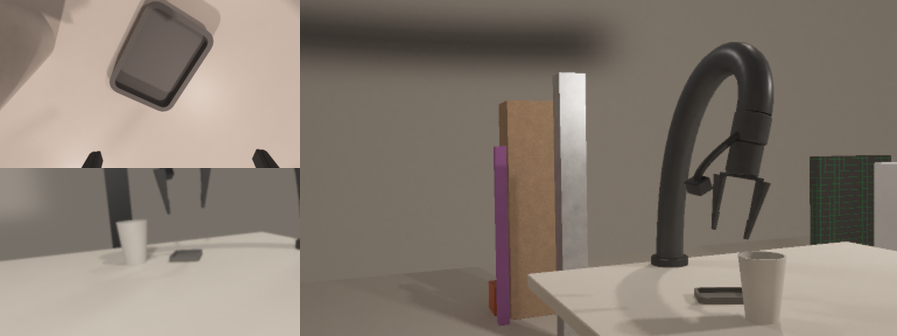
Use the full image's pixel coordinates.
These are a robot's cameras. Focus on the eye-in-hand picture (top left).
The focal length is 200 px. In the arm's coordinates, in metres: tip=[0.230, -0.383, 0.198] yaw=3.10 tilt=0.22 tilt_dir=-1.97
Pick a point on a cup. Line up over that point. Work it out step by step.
Cup: at (5, 54)
Where the gripper would land: (160, 76)
Error right in the image ≈ -0.091 m
Error up in the image ≈ 0.049 m
Image right, in the arm's axes = (cos(yaw), sin(yaw)) = (cos(3.10), sin(3.10)) = (-0.999, 0.042)
Image up, in the arm's axes = (-sin(yaw), cos(yaw)) = (-0.042, -0.999)
Move = error right × image right + error up × image up = -0.091 × (-0.999, 0.042) + 0.049 × (-0.042, -0.999) = (0.089, -0.053) m
Target = tip + move = (0.230, -0.383) + (0.089, -0.053) = (0.319, -0.436) m
Length of the move = √(0.089² + (-0.053)²) = 0.104 m
Lined up before moving (within 0.02 m)? 0.104 ≥ 0.02, so no
